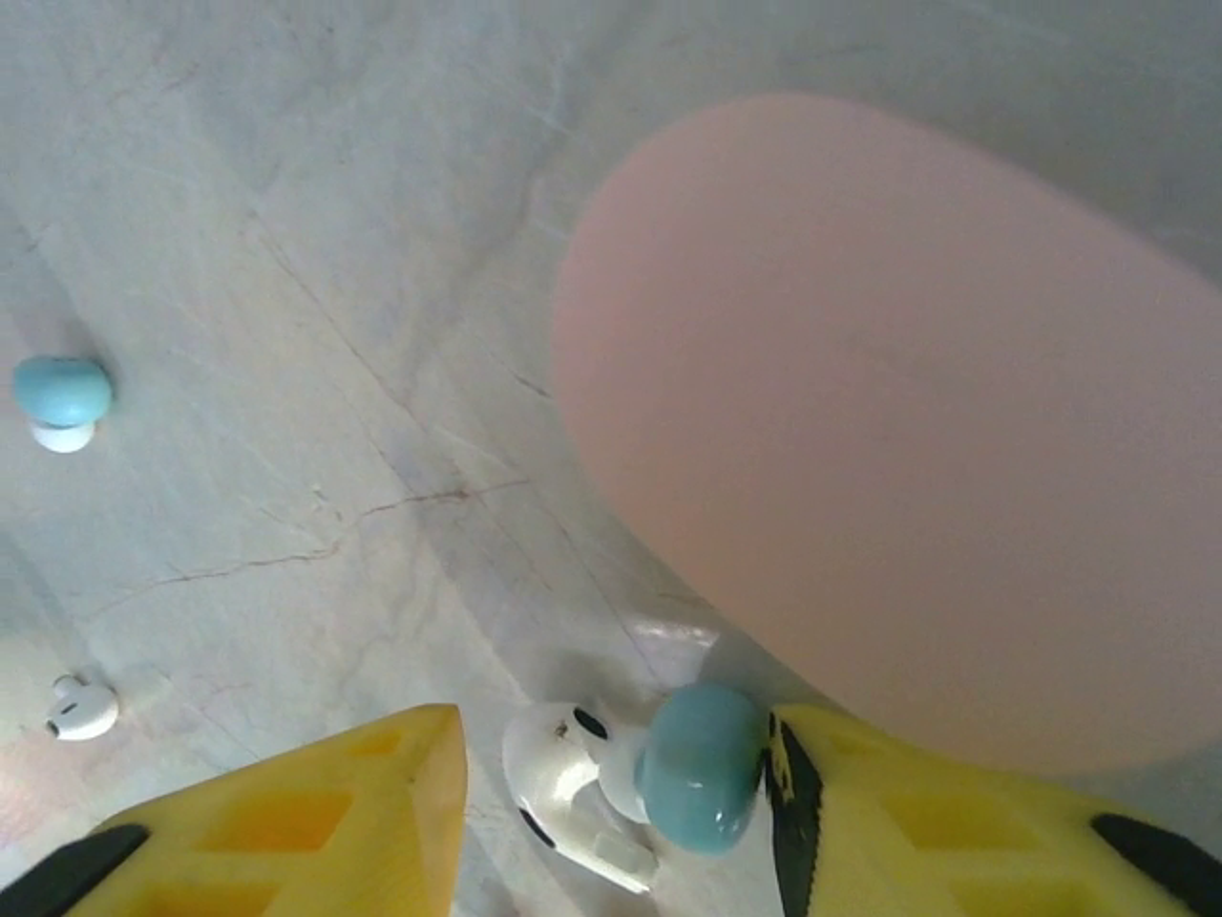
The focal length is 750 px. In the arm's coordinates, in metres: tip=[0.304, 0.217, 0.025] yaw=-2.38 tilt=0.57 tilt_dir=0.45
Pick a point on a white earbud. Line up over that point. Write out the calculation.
White earbud: pixel (83, 715)
Going straight down, the gripper lands at: (645, 710)
Gap right in the picture ≈ -0.176 m
Gap up in the picture ≈ -0.064 m
Picture right, in the arm's axes = (cos(yaw), sin(yaw)) = (cos(-2.38), sin(-2.38)) = (-0.724, -0.690)
Picture up, in the arm's axes = (-sin(yaw), cos(yaw)) = (0.690, -0.724)
Move = gap right × picture right + gap up × picture up = -0.176 × (-0.724, -0.690) + (-0.064) × (0.690, -0.724) = (0.083, 0.168) m
New position = tip + move = (0.304, 0.217) + (0.083, 0.168) = (0.387, 0.385) m
Distance to move = √(0.083² + 0.168²) = 0.187 m
Lined up before the move (within 0.02 m)? 0.187 ≥ 0.02, so no
